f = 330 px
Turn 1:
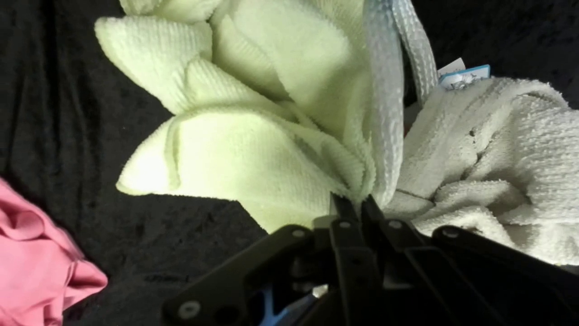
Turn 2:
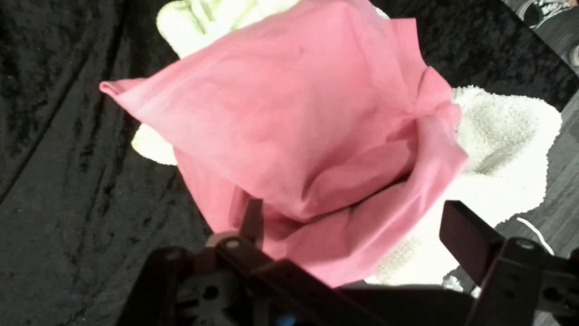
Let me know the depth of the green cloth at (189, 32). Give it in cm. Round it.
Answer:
22
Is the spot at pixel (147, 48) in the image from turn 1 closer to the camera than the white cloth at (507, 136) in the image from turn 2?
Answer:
Yes
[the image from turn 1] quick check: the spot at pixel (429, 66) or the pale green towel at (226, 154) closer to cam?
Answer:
pale green towel at (226, 154)
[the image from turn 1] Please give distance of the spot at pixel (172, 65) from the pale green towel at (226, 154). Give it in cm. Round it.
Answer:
5
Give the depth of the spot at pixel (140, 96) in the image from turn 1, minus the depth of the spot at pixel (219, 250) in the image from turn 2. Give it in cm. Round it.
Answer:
12
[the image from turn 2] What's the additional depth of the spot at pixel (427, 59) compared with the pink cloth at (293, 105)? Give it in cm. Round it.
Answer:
11
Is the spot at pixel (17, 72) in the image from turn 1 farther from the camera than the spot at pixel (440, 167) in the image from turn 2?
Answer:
Yes
